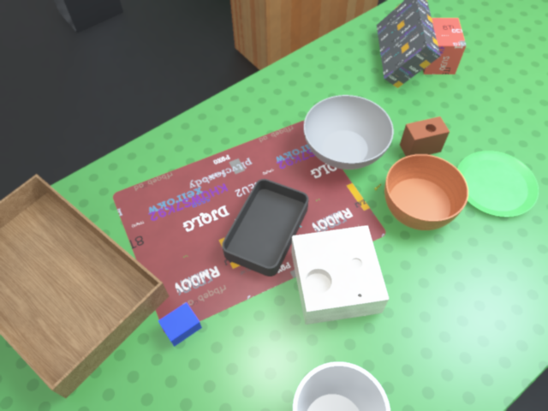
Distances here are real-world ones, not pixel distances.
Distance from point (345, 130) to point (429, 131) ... 164 mm
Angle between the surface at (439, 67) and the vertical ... 0 deg
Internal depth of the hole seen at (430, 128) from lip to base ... 16 mm
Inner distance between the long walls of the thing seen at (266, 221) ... 97 mm
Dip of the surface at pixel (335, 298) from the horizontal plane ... 0 deg
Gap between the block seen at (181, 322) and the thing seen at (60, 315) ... 29 mm
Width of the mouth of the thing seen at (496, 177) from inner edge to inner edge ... 148 mm
